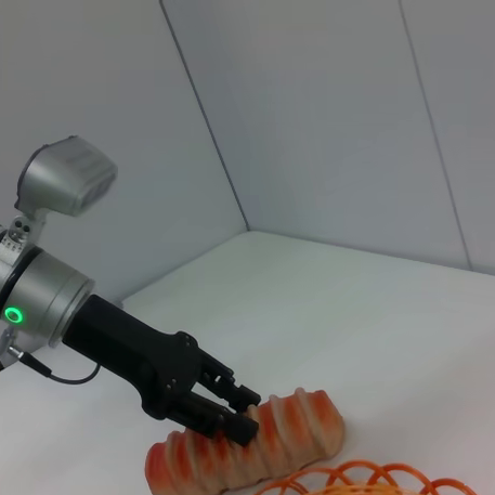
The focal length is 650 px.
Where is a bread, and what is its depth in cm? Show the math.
Position in the image: (303, 420)
Edges: (147, 483), (339, 414)
Span in pixels = √((339 - 147)² + (483 - 414)²) = 204 px
Real span ≈ 14.5 cm
Depth = focal length · real span / span in pixels = 650 · 14.5 / 204 = 46.2 cm
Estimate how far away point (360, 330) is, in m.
0.607
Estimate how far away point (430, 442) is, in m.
0.442
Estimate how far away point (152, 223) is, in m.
0.950
